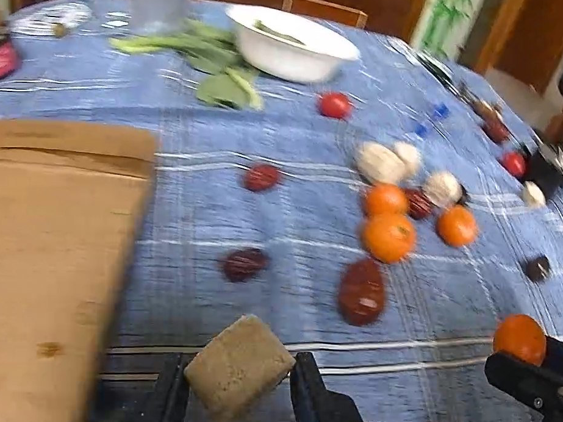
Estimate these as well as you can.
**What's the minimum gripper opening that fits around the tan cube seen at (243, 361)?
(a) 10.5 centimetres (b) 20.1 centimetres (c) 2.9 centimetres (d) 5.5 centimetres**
c

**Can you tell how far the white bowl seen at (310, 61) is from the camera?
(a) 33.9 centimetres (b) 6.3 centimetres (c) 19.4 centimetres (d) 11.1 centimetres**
a

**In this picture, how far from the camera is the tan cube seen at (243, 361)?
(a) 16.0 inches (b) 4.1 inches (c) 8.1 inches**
b

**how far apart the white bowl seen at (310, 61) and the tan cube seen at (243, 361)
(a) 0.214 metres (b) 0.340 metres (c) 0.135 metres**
b

